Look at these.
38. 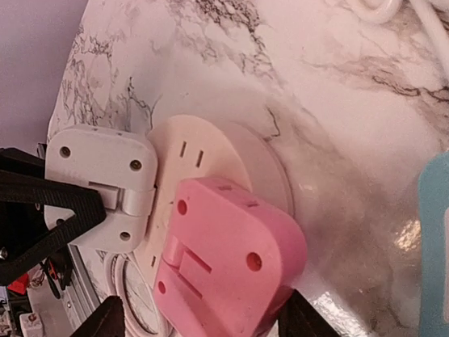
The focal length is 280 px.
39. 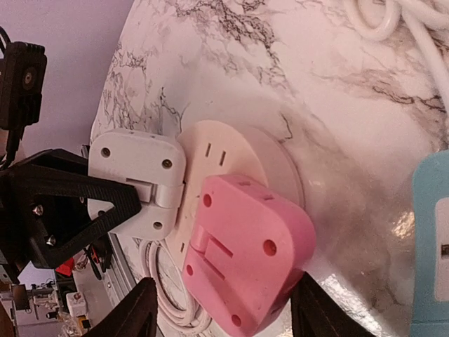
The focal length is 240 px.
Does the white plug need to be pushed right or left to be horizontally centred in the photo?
right

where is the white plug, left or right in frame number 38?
left

